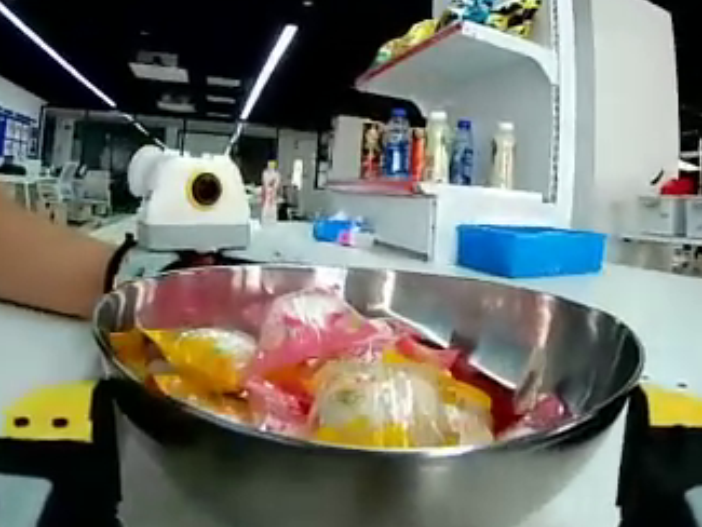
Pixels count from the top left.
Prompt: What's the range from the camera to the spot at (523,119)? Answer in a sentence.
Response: The spot at (523,119) lies at roughly 42.6 inches from the camera.

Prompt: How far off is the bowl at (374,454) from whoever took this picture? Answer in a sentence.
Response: From where the picture was taken, the bowl at (374,454) is about 2.9 inches away.

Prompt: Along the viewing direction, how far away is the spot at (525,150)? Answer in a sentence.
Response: The spot at (525,150) has a depth from the camera of 42.7 inches.

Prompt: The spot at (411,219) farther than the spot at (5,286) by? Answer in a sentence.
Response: Compared with the spot at (5,286), the spot at (411,219) is farther from the lens by 26.9 inches.

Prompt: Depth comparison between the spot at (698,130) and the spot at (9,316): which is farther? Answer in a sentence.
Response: Comparing the spot at (698,130) with the spot at (9,316), the object at greater depth is the spot at (698,130).

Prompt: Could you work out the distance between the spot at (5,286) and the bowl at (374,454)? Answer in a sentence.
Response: A straight line from the spot at (5,286) to the bowl at (374,454) would be 16.6 inches long.

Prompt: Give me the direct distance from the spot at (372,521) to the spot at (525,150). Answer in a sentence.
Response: Taking depth into account, the spot at (372,521) and the spot at (525,150) are 45.4 inches apart.

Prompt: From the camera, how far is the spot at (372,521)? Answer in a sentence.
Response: The distance between the lens and the spot at (372,521) is 3.0 inches.

